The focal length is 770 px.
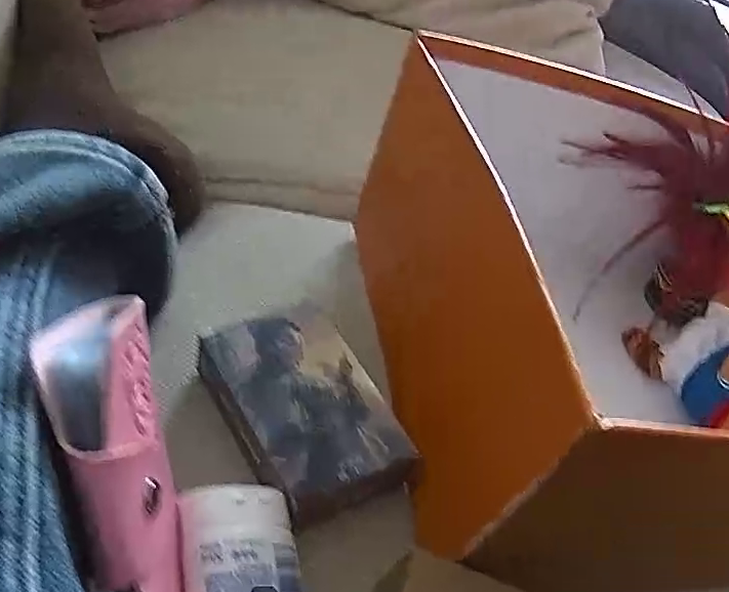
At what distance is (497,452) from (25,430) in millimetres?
154

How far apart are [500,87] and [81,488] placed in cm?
27.4

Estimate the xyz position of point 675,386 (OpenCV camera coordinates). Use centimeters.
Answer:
(17.5, 4.3, 39.9)

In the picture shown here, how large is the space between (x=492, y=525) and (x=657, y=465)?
61 mm

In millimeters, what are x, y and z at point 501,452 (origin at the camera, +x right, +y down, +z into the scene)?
(47, 51, 251)

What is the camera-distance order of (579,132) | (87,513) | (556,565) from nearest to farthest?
(87,513)
(556,565)
(579,132)

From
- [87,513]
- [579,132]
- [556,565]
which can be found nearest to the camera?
[87,513]

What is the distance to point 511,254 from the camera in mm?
261

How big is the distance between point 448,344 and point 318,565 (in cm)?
10.0

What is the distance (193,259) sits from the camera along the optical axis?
377 mm

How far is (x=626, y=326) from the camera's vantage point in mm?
419

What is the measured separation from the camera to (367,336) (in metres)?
0.369

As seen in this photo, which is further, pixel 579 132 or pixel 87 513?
pixel 579 132

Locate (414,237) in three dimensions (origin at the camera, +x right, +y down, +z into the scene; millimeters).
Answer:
(23, -26, 339)

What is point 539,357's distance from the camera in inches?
9.37

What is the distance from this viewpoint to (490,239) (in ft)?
0.902

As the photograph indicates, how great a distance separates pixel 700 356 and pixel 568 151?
132mm

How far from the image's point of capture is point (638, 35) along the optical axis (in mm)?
673

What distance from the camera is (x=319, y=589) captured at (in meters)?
0.275

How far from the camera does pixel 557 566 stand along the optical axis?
0.915 ft

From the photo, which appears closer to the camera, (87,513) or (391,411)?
(87,513)

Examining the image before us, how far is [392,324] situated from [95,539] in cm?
19.4
